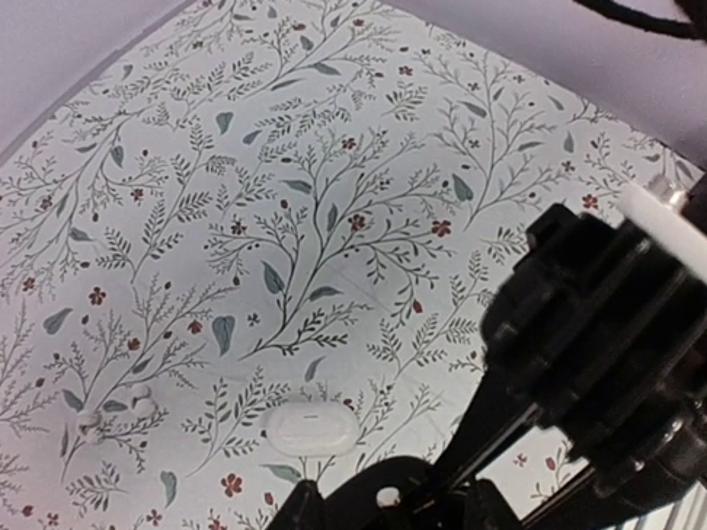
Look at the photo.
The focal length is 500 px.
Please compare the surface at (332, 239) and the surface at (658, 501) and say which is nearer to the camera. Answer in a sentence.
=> Of the surface at (332, 239) and the surface at (658, 501), nearest the camera position is the surface at (658, 501).
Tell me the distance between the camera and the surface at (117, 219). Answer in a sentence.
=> The distance from the camera to the surface at (117, 219) is 0.436 m.
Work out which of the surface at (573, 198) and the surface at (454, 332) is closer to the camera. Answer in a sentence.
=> Of the two, the surface at (573, 198) and the surface at (454, 332), the one nearest the camera is the surface at (454, 332).
